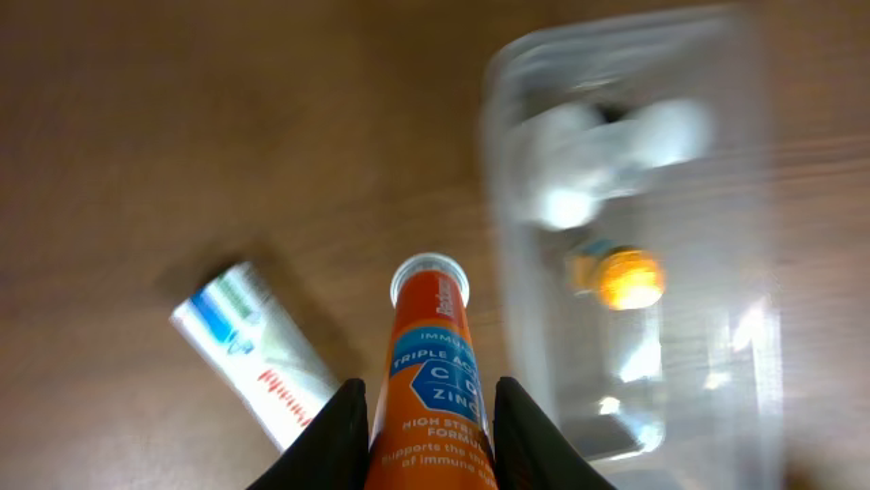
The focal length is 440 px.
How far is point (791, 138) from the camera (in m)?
0.329
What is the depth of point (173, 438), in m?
0.323
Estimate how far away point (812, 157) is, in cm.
33.2
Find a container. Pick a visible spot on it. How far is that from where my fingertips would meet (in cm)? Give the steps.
Where the fingertips would meet: at (431, 402), depth ≈ 9.5 cm
Container: at (654, 383), depth ≈ 34.9 cm
Forward = object depth - fingertip depth = 34.9 - 9.5 = 25.4 cm
Right of the fingertips ≈ 17.5 cm
Down from the fingertips ≈ 7.5 cm
Straight-line distance = √(forward² + right² + down²) = √(25.4² + 17.5² + 7.5²) = 31.7 cm
